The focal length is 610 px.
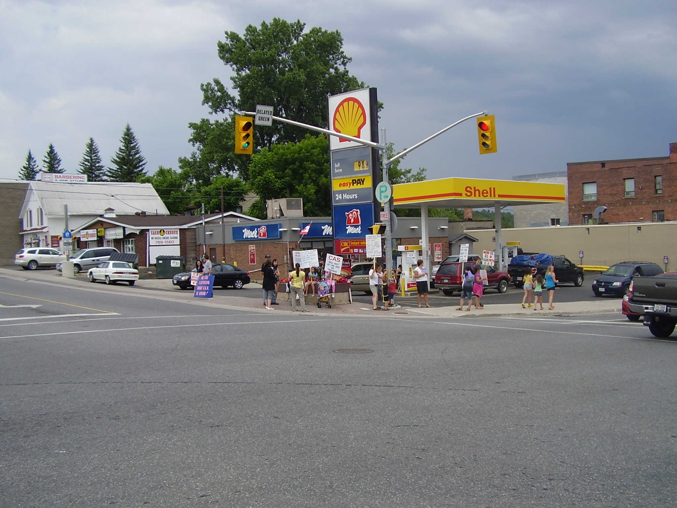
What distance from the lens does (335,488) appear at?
508cm

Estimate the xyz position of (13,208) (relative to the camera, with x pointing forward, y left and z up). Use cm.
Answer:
(6719, 3589, 498)

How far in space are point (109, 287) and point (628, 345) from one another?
28284mm

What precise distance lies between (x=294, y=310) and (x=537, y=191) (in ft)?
65.7

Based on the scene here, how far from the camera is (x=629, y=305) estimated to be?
565 inches

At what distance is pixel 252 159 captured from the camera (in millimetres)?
64500

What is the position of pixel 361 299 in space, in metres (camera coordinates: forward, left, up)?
(28.95, -1.09, -2.18)

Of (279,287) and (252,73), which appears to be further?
(252,73)

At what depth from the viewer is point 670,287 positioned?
13570 mm

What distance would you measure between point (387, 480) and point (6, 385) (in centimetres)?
669

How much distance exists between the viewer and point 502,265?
3622 centimetres

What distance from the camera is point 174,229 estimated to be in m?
49.1

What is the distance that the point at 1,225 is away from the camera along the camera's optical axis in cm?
6650

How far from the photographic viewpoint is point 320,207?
59.2 metres

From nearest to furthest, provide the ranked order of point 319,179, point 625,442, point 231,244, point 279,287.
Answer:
point 625,442 → point 279,287 → point 231,244 → point 319,179

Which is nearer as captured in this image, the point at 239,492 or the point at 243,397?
the point at 239,492

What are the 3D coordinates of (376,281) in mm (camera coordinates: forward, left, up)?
(23453, -1446, -1051)

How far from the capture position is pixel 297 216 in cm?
4419

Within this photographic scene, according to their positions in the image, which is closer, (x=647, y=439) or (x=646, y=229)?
(x=647, y=439)

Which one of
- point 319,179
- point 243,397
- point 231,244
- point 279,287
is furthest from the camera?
point 319,179

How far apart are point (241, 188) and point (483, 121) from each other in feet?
160

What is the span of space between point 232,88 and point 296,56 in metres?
7.94

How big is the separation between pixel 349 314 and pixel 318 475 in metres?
17.0
